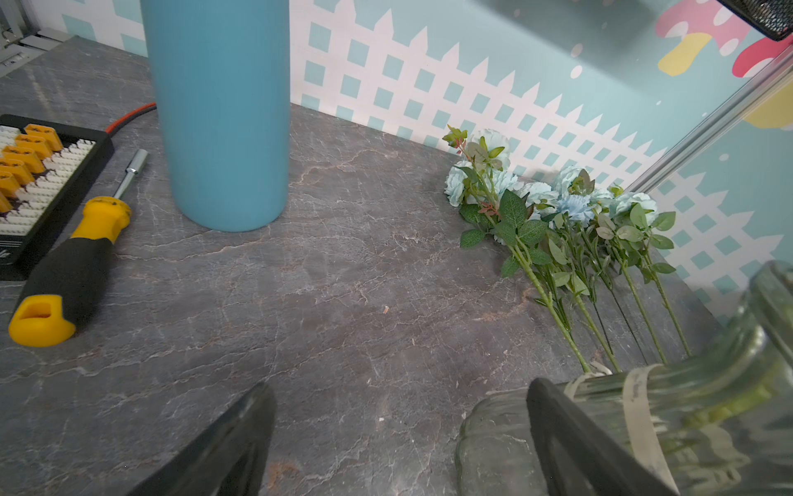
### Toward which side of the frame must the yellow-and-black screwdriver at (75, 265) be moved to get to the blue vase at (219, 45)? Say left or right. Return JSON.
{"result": "right"}

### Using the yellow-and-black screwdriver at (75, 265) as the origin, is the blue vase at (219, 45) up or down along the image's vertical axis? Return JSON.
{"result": "up"}

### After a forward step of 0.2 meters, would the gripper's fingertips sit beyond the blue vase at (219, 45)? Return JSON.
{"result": true}

